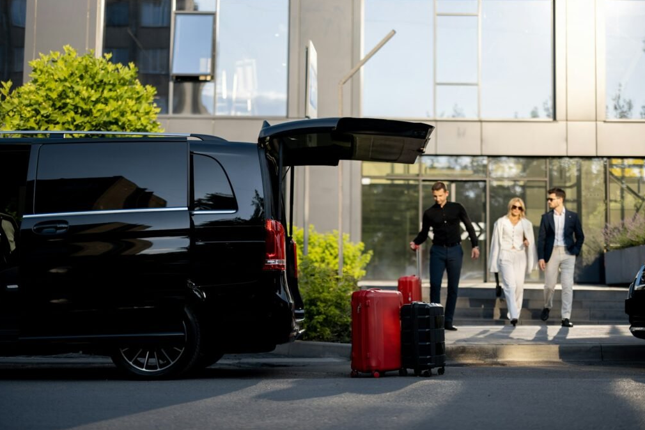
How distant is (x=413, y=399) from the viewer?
6238mm

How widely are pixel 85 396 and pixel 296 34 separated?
14.5 metres

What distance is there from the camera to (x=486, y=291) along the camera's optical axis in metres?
15.4

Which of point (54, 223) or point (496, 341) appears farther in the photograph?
point (496, 341)

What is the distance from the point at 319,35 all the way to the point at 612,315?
356 inches

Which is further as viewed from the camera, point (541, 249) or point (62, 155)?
point (541, 249)

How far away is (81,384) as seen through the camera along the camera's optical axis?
7208 mm

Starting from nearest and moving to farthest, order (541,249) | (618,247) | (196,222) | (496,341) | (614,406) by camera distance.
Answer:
(614,406), (196,222), (496,341), (541,249), (618,247)

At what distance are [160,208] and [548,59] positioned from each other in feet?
48.4

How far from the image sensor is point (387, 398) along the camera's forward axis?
6308mm

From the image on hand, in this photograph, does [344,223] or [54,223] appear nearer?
[54,223]

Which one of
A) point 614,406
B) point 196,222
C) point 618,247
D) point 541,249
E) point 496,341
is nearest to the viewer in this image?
point 614,406

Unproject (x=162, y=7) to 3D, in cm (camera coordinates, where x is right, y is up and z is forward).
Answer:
(-359, 463, 2000)

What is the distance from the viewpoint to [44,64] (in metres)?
14.8

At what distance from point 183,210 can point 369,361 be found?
209cm

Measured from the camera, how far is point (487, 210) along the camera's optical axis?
19749mm

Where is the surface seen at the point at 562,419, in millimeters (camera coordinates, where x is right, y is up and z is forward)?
(1456, -1239, 5417)

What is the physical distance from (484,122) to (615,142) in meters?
2.90

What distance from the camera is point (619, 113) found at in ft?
65.6

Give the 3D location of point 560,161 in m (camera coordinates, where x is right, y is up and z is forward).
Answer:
(5.30, 1.19, 19.89)

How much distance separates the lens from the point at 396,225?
1983cm

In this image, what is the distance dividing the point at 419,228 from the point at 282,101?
413 cm

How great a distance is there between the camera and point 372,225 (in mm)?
19765
